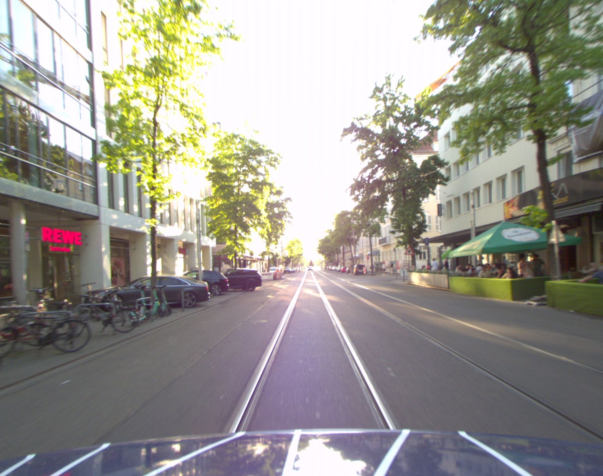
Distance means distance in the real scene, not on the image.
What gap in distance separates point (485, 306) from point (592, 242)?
26.6 feet

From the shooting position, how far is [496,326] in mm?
7981

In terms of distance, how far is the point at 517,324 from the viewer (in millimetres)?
8092

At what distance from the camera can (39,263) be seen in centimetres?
1506

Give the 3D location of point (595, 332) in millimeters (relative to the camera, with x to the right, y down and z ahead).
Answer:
(6574, 2138, 7013)

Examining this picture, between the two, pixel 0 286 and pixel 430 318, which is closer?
pixel 430 318

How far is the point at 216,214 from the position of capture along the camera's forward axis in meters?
25.3

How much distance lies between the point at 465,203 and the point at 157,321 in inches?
1010

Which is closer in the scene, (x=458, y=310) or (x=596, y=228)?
(x=458, y=310)

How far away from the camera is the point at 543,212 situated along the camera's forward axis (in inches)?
448

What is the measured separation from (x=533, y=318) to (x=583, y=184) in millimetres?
7414

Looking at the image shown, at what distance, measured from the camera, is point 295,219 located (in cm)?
4447

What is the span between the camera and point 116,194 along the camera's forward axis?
16159 millimetres

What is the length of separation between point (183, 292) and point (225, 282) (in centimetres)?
732

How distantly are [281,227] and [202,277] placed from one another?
25.6 meters

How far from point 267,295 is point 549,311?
13.7 meters

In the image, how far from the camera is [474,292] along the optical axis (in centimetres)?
1509

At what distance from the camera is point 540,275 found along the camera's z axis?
15348 mm

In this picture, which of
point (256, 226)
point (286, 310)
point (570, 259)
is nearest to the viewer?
point (286, 310)

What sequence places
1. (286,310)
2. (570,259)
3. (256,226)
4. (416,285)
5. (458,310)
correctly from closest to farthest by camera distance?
(458,310) < (286,310) < (570,259) < (416,285) < (256,226)

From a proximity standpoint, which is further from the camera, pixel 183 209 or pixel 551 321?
pixel 183 209

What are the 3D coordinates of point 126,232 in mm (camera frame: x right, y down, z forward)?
(-9401, -235, 17163)

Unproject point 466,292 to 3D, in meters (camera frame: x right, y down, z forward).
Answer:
(8.22, 2.76, 15.82)
